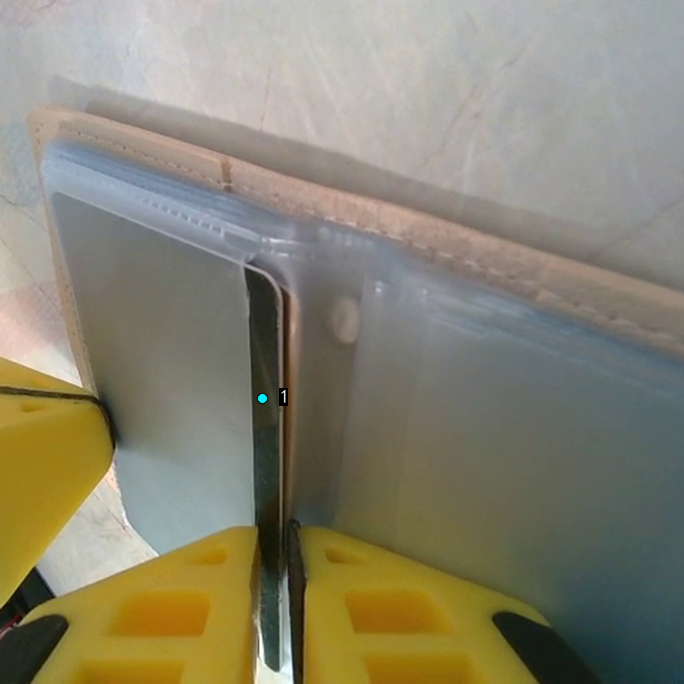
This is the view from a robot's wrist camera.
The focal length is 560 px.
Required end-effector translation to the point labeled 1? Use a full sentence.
Along the gripper's own axes, the point labeled 1 is offset from the fingertips by 0.2 cm left, 2.7 cm up and 0.6 cm forward.
